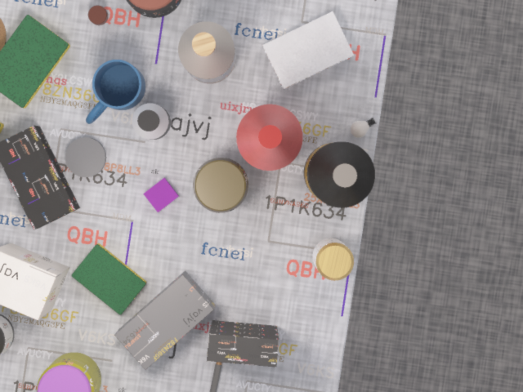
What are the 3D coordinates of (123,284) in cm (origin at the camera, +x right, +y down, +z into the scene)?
(-19.9, 12.8, 242.5)

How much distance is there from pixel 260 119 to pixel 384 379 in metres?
1.202

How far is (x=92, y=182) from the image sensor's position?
8.042ft

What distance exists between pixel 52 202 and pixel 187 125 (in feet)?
0.751

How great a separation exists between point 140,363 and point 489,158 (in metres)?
1.120

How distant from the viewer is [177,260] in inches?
96.63

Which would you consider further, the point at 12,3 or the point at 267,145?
the point at 12,3

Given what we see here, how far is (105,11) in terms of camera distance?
2419mm

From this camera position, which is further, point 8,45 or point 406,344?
point 406,344

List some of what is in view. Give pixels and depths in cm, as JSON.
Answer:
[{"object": "sponge", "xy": [29, 60], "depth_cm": 241.8}, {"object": "cylinder", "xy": [98, 15], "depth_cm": 241.9}]

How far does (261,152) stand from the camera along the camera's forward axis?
2.178 meters

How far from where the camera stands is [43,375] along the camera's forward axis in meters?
2.318

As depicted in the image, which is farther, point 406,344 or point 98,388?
point 406,344

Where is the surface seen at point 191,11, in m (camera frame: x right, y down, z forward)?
(-0.102, -0.268, 2.446)

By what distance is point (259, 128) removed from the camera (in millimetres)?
2168

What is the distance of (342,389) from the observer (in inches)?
128.74

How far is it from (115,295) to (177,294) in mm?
105

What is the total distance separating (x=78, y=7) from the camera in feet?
8.021
